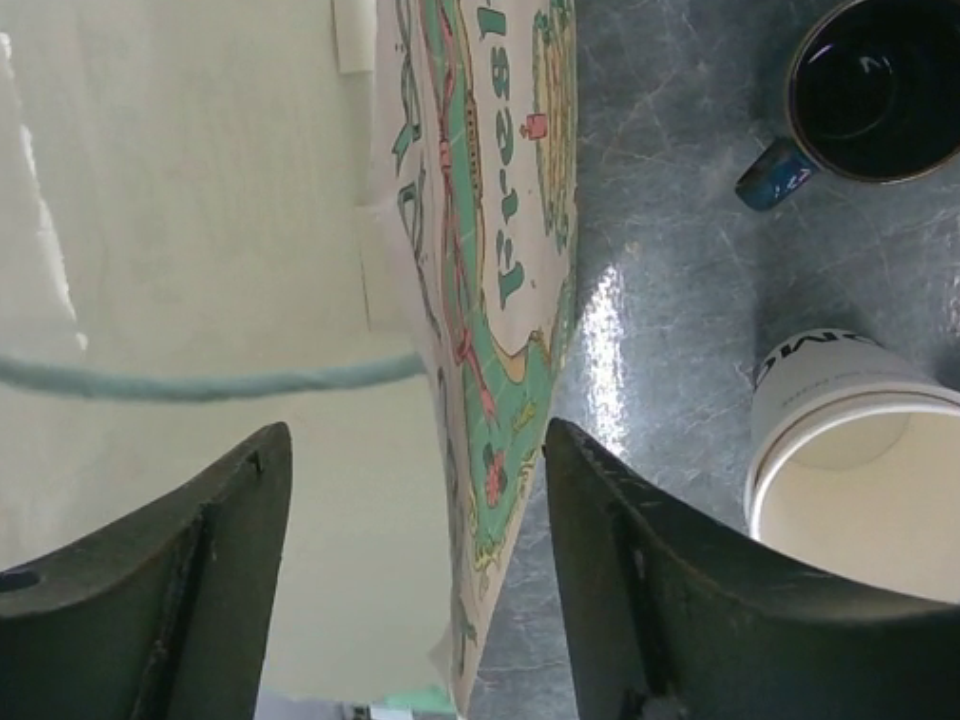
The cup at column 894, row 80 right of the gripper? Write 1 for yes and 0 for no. 1
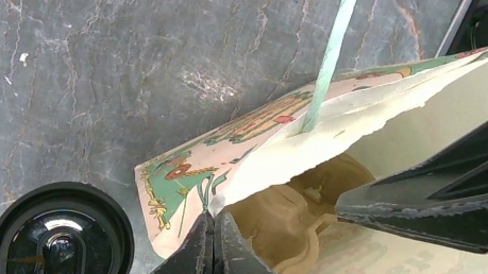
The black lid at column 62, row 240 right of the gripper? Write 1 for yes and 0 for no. 0
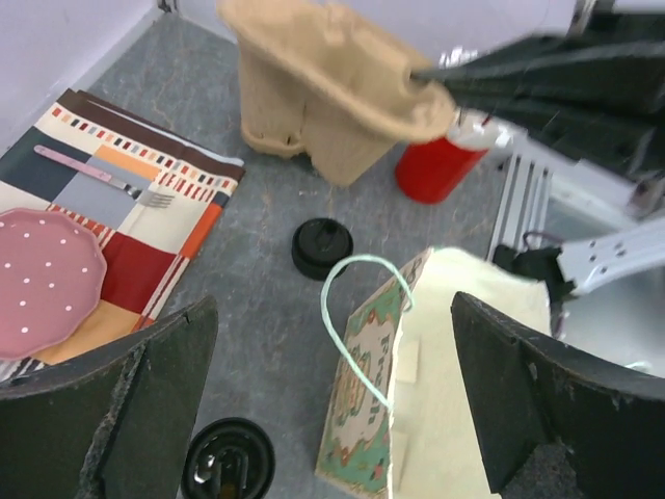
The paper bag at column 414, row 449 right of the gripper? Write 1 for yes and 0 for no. 1
